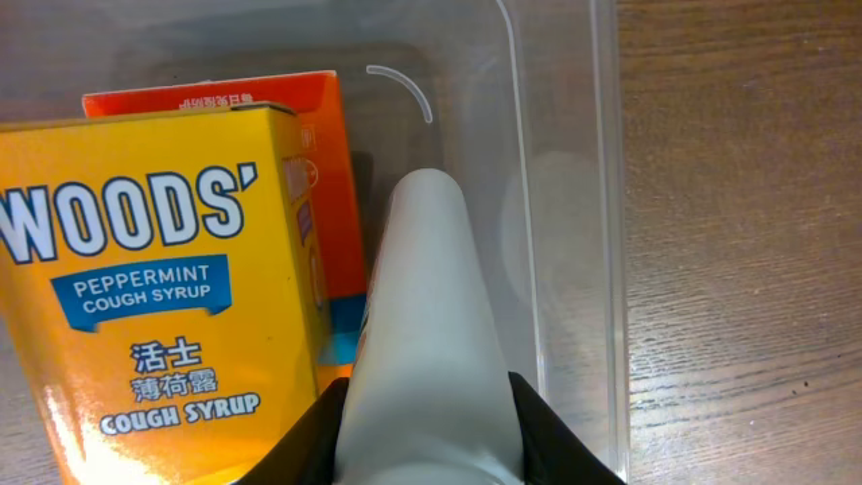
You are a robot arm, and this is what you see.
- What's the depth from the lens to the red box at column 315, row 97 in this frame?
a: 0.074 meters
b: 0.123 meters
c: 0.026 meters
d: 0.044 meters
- b
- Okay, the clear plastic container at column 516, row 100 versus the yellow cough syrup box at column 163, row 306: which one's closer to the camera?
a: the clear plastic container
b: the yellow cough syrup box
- b
